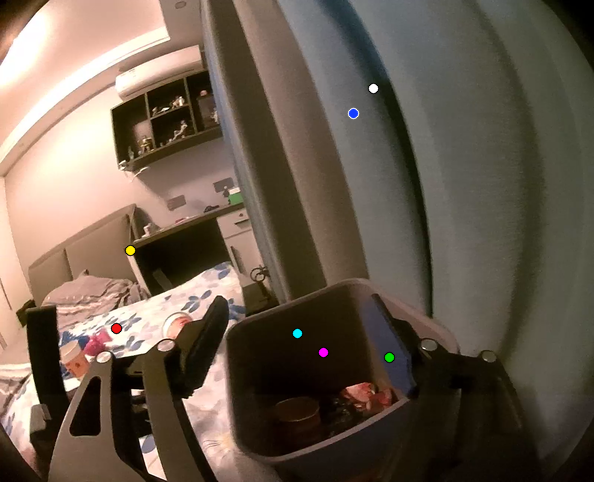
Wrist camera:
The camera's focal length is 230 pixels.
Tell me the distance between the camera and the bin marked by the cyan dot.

34.4 centimeters, roughly.

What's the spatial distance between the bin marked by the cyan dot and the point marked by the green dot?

Around 28.2 centimeters, point to point.

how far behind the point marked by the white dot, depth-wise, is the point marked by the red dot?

29.3 centimeters more distance.

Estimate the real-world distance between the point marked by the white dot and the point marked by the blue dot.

Estimated: 4.1 centimeters.

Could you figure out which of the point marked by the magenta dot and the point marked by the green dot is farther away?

The point marked by the magenta dot is farther.

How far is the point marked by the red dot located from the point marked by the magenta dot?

It comes to 57.6 centimeters.

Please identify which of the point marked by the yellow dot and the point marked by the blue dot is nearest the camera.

the point marked by the blue dot

